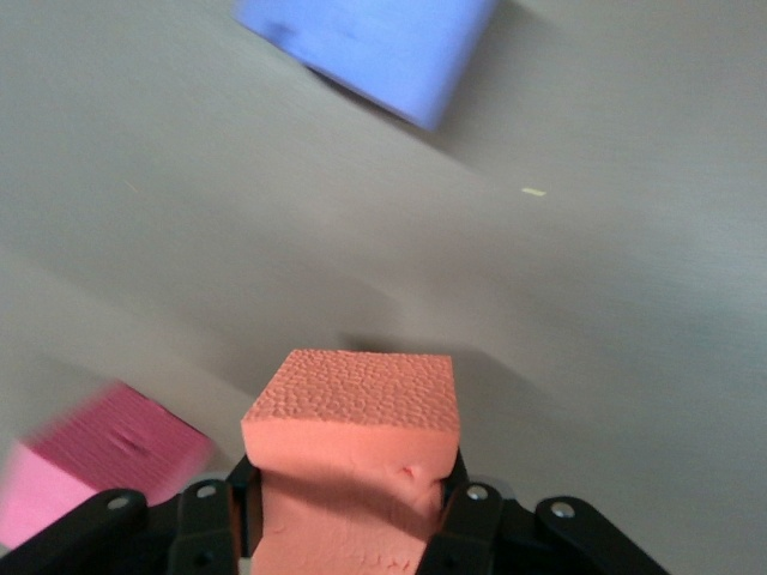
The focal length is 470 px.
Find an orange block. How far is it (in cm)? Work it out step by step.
Location: (350, 431)
Edges: (252, 462), (453, 462)
Apparent size = 453 - 252 = 201 px
True size ≈ 5.6 cm
Distance from the camera = focal length × true size / apparent size = 470 × 5.6 / 201 = 13.1 cm
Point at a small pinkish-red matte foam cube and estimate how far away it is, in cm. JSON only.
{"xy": [121, 440], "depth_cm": 22.4}
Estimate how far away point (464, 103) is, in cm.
18.7
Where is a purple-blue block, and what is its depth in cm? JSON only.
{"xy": [400, 53], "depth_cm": 13.4}
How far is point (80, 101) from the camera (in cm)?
21.1
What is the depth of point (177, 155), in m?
0.21
